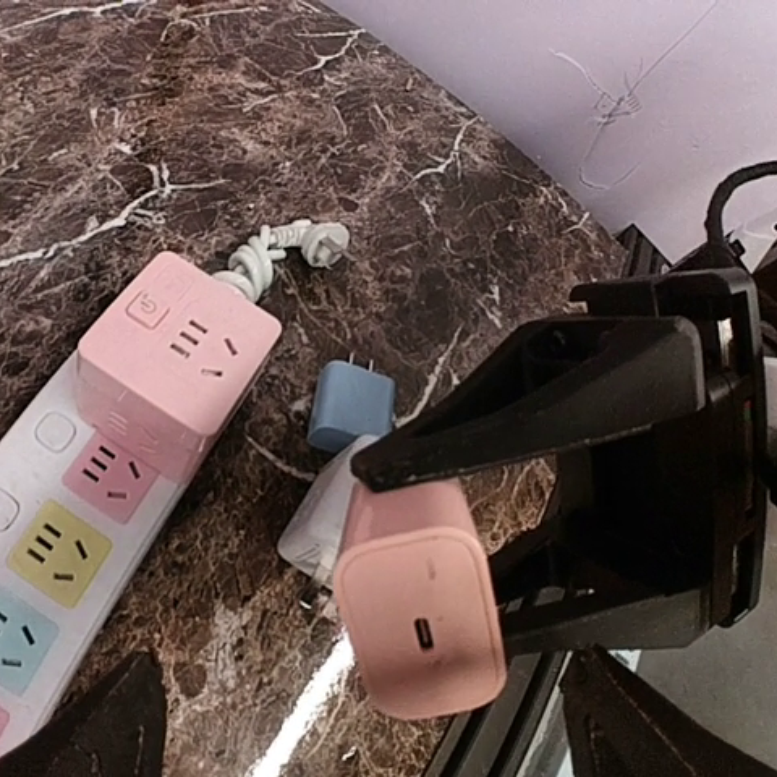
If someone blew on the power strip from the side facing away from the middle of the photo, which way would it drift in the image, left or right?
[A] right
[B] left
[A] right
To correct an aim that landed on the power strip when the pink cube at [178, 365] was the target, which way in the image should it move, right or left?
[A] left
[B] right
[B] right
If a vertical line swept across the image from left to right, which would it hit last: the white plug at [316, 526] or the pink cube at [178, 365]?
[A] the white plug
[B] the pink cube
[A] the white plug
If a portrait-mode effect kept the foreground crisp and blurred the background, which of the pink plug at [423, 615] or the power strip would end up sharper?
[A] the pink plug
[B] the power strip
[A] the pink plug
